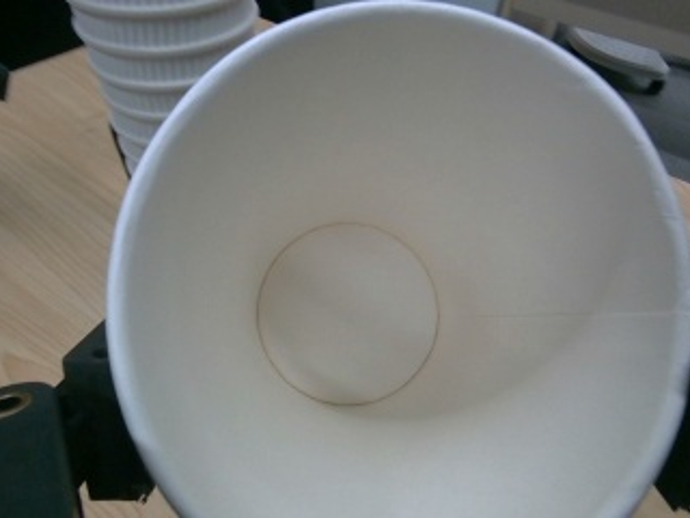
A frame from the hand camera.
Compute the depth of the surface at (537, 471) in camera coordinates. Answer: 0.073m
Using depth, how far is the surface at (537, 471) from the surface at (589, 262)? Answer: 0.035m
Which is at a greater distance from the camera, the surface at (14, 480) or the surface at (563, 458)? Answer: the surface at (563, 458)
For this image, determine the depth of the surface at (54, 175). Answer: 0.406m
